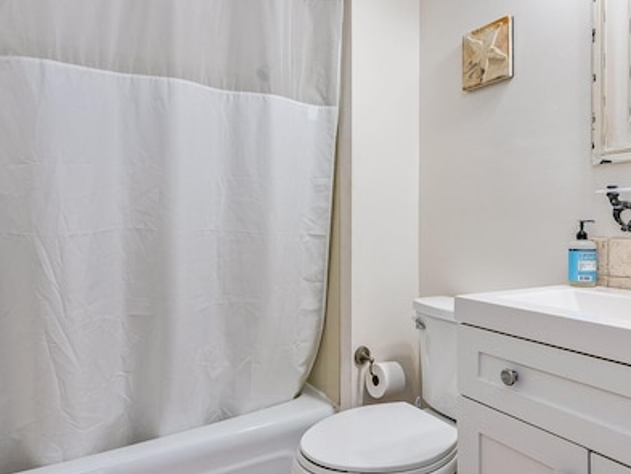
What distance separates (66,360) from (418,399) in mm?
1151

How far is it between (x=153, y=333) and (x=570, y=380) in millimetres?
1222

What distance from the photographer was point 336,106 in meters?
1.68

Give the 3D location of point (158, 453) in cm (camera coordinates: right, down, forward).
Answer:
(-48, 66, 140)

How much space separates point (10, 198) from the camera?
1.28m

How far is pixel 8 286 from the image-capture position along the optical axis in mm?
1298

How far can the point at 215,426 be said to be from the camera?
154 centimetres

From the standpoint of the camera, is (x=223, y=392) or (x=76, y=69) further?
(x=223, y=392)

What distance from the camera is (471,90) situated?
5.01 feet

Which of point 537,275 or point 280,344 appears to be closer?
point 537,275

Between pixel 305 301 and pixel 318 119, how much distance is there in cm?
70

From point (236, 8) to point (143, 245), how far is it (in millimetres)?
882

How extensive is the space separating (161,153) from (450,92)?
1058mm

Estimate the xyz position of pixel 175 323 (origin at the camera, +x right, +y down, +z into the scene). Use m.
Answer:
(-0.45, 0.28, 1.49)

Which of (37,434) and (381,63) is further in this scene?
(381,63)

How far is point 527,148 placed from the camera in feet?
4.36

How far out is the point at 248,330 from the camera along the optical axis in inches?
64.0

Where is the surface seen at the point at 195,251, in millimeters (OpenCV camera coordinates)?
(-401, 47, 1517)

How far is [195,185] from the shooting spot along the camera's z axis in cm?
151

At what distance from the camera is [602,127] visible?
111 cm

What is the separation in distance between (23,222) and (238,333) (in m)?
0.74
